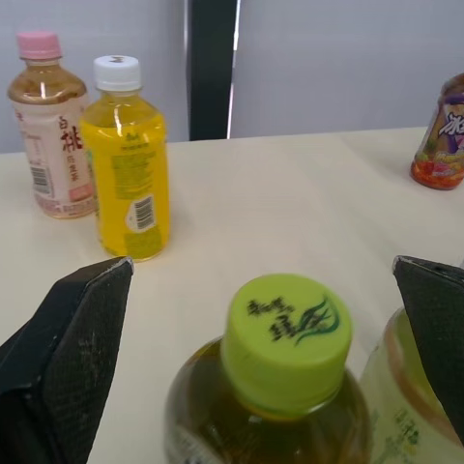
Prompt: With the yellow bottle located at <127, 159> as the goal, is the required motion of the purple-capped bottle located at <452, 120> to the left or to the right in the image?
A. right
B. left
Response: B. left

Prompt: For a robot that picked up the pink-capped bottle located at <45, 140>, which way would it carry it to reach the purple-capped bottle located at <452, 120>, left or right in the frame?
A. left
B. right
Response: B. right

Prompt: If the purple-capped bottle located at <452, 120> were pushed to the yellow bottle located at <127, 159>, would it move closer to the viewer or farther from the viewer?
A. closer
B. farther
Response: A. closer

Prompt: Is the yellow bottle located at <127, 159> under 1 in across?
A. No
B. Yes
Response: A. No

